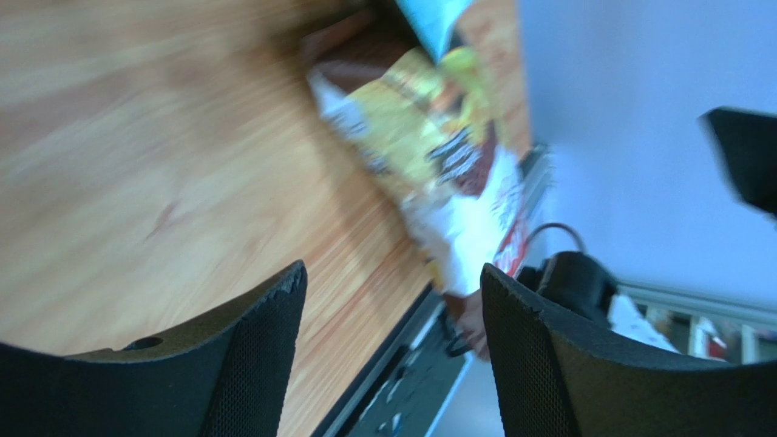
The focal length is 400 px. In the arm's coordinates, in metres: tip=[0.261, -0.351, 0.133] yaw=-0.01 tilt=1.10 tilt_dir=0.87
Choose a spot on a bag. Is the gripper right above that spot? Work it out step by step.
Bag: pixel (403, 99)
Spot straight below the gripper: (224, 237)
Error right in the picture ≈ 0.068 m
Error up in the picture ≈ 0.080 m
Picture right, in the arm's axes = (cos(yaw), sin(yaw)) = (cos(-0.01), sin(-0.01)) = (1.000, -0.010)
Picture up, in the arm's axes = (-sin(yaw), cos(yaw)) = (0.010, 1.000)
Move = error right * picture right + error up * picture up = 0.068 * (1.000, -0.010) + 0.080 * (0.010, 1.000) = (0.069, 0.079) m
New position = tip + move = (0.261, -0.351) + (0.069, 0.079) = (0.330, -0.272) m
Length of the move = sqrt(0.069^2 + 0.079^2) = 0.105 m
Lined up (within 0.02 m)? 0.105 >= 0.02, so no
